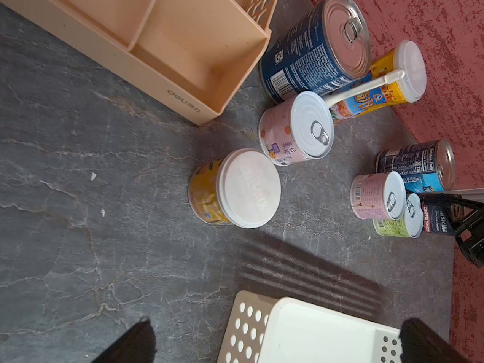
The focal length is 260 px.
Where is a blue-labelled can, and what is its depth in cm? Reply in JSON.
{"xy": [319, 56], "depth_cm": 27.0}
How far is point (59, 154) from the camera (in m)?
0.20
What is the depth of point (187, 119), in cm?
26.9
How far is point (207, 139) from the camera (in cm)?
28.2
